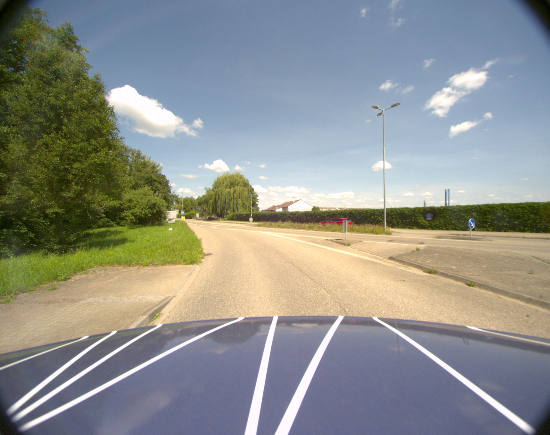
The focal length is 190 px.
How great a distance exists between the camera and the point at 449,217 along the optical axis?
755 inches

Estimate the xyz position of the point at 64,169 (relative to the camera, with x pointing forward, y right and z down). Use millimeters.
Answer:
(8493, -9311, -2206)

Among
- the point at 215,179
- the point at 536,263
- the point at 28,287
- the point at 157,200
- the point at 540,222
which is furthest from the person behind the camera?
the point at 215,179

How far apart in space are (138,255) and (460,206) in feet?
86.2

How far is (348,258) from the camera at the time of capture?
790 cm

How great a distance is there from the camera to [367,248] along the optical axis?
397 inches

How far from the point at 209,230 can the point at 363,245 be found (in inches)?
687

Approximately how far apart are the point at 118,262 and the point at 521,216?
27.6 meters

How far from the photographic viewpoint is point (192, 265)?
21.9 ft

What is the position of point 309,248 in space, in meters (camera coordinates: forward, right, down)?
(10.32, 1.76, 1.55)

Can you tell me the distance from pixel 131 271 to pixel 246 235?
10786 millimetres

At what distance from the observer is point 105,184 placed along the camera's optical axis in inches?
413

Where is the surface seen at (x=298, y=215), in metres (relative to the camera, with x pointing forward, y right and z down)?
(33.77, 3.93, -0.70)

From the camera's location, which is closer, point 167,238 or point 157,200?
point 167,238

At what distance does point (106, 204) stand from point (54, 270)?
5443 millimetres

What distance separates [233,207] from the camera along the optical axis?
62.2m

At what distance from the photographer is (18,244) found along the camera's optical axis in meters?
11.0

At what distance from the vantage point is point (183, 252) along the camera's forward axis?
900 cm

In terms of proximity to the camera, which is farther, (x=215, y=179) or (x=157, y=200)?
(x=215, y=179)

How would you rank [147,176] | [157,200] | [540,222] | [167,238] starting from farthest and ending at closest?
[147,176] > [157,200] > [540,222] > [167,238]

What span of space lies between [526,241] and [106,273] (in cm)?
2351

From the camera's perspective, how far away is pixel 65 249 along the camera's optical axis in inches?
379

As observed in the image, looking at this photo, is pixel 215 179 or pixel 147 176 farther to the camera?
pixel 215 179
